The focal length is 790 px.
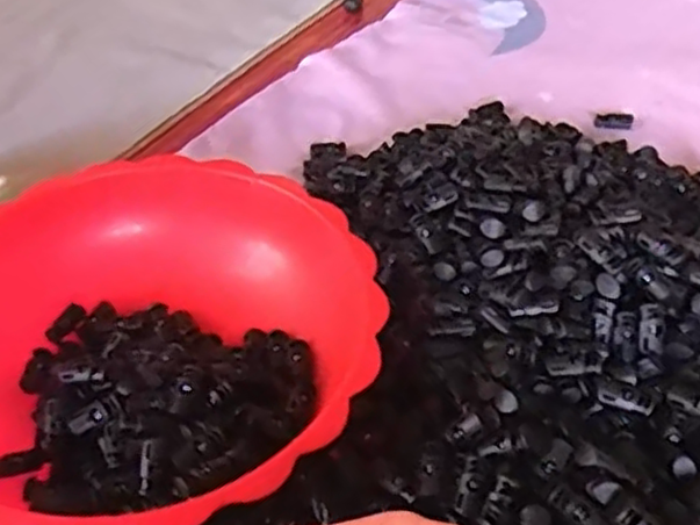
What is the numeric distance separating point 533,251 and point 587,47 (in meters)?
0.330

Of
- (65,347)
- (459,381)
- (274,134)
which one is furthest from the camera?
(274,134)

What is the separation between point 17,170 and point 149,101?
129mm

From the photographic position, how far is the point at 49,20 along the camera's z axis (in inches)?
29.66

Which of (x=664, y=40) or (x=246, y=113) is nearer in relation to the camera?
(x=246, y=113)

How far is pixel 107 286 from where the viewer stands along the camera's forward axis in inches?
18.26

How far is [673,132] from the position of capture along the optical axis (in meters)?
0.616

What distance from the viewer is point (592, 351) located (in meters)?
0.418

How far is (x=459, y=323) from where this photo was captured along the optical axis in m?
0.429

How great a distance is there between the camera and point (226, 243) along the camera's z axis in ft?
1.475

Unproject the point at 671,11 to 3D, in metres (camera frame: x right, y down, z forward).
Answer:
(0.293, -0.231, 0.759)

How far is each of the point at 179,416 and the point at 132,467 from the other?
3.3cm

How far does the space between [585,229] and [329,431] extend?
0.630ft

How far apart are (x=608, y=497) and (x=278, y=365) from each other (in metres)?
0.185

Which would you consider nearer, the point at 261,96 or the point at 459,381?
the point at 459,381

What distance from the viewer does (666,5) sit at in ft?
2.523

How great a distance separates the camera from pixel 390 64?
68.1cm

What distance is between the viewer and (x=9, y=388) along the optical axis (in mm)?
427

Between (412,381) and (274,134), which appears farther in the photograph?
(274,134)

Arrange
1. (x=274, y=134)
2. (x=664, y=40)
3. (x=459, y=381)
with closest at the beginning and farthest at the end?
(x=459, y=381), (x=274, y=134), (x=664, y=40)

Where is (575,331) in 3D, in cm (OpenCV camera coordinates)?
(11.7, 3.6, 42.4)

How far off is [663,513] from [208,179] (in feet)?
0.958

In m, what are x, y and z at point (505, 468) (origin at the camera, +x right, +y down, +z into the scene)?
(0.069, 0.093, 0.360)
